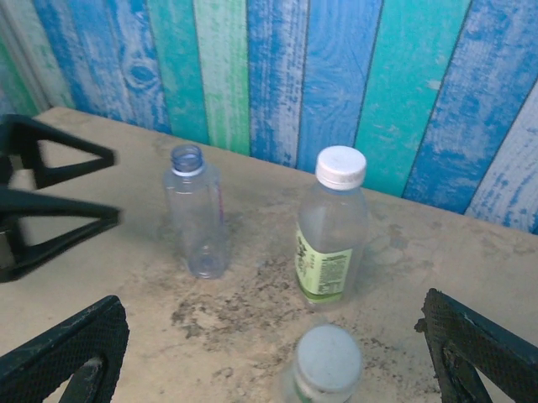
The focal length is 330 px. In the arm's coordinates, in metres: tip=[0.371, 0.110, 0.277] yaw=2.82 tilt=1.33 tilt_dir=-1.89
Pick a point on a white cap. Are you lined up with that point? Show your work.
White cap: at (340, 167)
Where the gripper would land, going straight down: below the picture
Offset right in the picture ≈ 0.054 m
Offset up in the picture ≈ 0.164 m
Picture right, in the arm's axes = (cos(yaw), sin(yaw)) = (cos(2.82), sin(2.82)) = (-0.949, 0.316)
Picture up, in the arm's axes = (-sin(yaw), cos(yaw)) = (-0.316, -0.949)
Move = offset right × picture right + offset up × picture up = 0.054 × (-0.949, 0.316) + 0.164 × (-0.316, -0.949) = (-0.103, -0.139) m
Target = tip + move = (0.371, 0.110) + (-0.103, -0.139) = (0.268, -0.029) m
Length of the move = √((-0.103)² + (-0.139)²) = 0.173 m
Lined up (within 0.02 m)? 0.173 ≥ 0.02, so no
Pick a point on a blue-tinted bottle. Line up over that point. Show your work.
Blue-tinted bottle: at (193, 180)
Where the gripper would land, going straight down: below the picture
Offset right in the picture ≈ -0.076 m
Offset up in the picture ≈ 0.197 m
Picture right, in the arm's axes = (cos(yaw), sin(yaw)) = (cos(2.82), sin(2.82)) = (-0.949, 0.316)
Picture up, in the arm's axes = (-sin(yaw), cos(yaw)) = (-0.316, -0.949)
Move = offset right × picture right + offset up × picture up = -0.076 × (-0.949, 0.316) + 0.197 × (-0.316, -0.949) = (0.010, -0.211) m
Target = tip + move = (0.371, 0.110) + (0.010, -0.211) = (0.381, -0.101) m
Length of the move = √(0.010² + (-0.211)²) = 0.211 m
Already lined up (within 0.02 m)? 0.211 ≥ 0.02, so no
